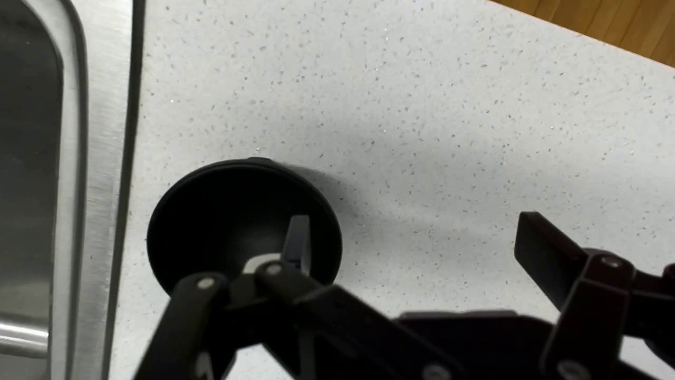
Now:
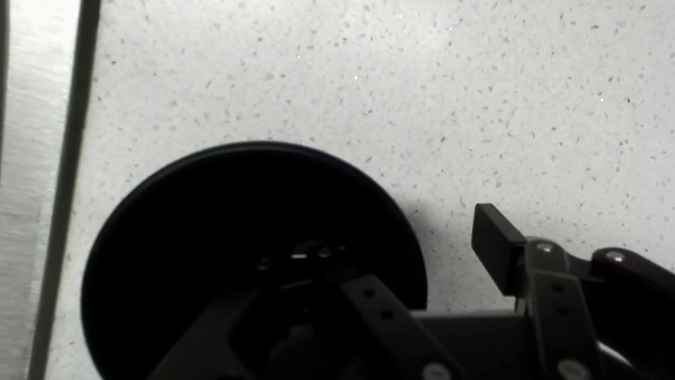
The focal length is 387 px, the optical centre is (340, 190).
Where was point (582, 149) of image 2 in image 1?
[474, 148]
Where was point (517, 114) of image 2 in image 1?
[426, 124]
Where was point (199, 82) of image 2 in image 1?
[206, 102]
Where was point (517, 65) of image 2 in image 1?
[425, 91]
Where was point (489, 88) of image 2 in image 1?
[405, 107]
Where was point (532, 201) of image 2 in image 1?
[437, 184]
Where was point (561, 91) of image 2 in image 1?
[458, 109]
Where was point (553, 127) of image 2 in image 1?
[452, 134]
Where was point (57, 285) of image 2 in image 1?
[122, 227]
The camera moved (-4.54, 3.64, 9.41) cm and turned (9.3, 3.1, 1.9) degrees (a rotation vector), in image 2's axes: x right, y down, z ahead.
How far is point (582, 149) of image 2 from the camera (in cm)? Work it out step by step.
Match in image 1: (474, 148)
Lens distortion: small
With the camera's turn undone = (474, 148) rotated by (-9.3, -3.1, -1.9) degrees = (450, 207)
Disparity in x = 450 − 582 = -132 px
Pixels from centre = 450 − 340 = 110 px
Depth = (focal length × move right − pixels from centre × move ahead) / disparity = (387 × (-4.54) − 110 × 9.41) / (-132) = (-1756.98 − 1035.1) / (-132) = -2792.08 / (-132) = 21.2 cm
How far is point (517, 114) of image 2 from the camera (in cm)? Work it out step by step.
Match in image 1: (426, 124)
Lens distortion: small
With the camera's turn undone = (426, 124) rotated by (-9.3, -3.1, -1.9) degrees = (402, 185)
Disparity in x = 402 − 517 = -115 px
Pixels from centre = 402 − 340 = 62 px
Depth = (focal length × move right − pixels from centre × move ahead) / disparity = (387 × (-4.54) − 62 × 9.41) / (-115) = (-1756.98 − 583.42) / (-115) = -2340.4 / (-115) = 20.4 cm
